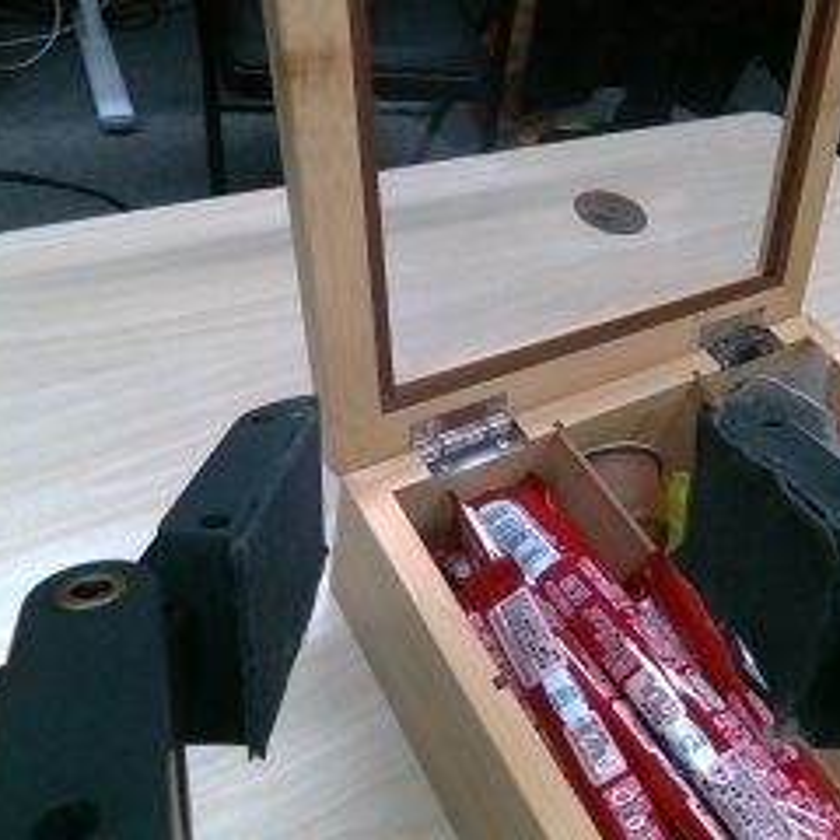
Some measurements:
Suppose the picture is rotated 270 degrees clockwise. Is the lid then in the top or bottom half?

Top.

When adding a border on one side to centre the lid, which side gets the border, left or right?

Right.

